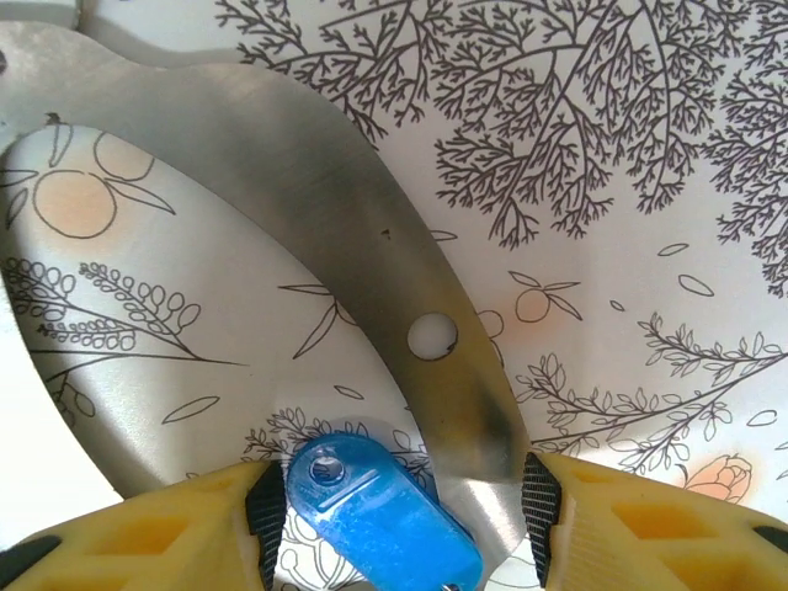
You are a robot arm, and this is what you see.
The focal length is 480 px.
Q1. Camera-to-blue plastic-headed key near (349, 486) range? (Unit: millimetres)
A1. 92 millimetres

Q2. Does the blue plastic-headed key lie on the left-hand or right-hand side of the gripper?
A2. left

